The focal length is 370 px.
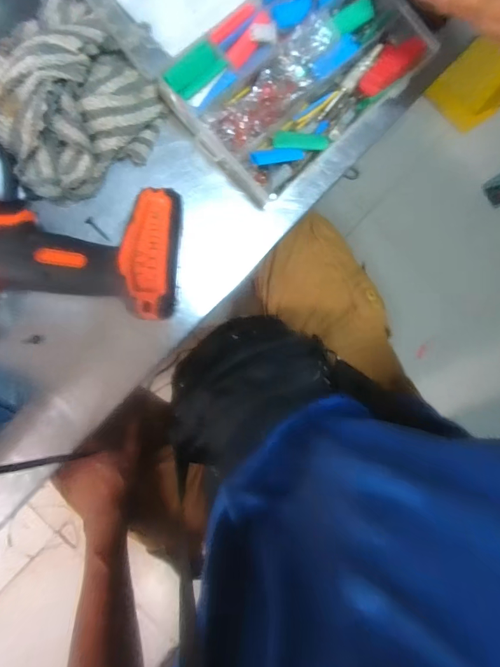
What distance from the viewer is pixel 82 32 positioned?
0.759 ft

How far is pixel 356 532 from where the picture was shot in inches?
10.58

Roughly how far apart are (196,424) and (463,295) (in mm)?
1095

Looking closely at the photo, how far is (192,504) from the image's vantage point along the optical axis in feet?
1.591

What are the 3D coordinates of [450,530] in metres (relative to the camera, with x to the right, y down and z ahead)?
(0.107, 0.102, 0.231)

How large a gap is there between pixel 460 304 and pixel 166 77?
3.971ft

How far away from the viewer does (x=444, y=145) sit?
107.8 cm

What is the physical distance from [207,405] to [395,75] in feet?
1.159

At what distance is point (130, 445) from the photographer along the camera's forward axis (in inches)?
19.34

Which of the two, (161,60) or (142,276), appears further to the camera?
(161,60)

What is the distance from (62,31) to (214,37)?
0.360 ft

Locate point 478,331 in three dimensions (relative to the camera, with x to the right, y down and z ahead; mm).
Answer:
(701, -26, 1215)

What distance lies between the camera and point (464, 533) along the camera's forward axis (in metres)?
0.225

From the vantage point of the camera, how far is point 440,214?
115.9cm

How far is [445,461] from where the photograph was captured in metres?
0.271

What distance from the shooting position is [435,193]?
113.5 cm

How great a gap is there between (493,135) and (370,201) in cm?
37.7

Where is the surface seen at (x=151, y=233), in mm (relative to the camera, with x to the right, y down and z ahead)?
(-63, -66, 226)

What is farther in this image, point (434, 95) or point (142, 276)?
point (434, 95)

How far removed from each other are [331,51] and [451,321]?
1122 mm

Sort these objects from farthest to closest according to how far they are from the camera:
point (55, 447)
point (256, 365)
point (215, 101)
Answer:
point (256, 365) → point (55, 447) → point (215, 101)

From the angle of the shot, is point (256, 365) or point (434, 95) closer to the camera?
point (256, 365)

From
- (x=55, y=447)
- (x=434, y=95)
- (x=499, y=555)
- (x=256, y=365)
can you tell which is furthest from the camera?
(x=434, y=95)
